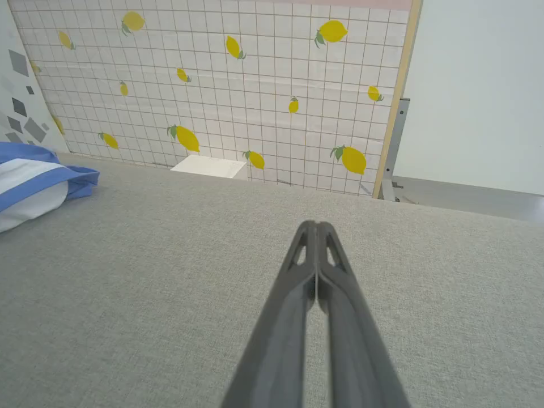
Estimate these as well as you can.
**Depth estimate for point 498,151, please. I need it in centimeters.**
Its depth is about 88.8 cm.

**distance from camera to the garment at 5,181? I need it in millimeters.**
It's roughly 337 mm from the lens.

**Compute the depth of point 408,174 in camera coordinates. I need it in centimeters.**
About 104.1 cm.

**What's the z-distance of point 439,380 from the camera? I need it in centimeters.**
19.4 cm, roughly.

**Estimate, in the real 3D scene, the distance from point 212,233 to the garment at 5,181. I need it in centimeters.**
About 23.6 cm apart.

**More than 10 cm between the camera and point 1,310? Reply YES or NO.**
YES

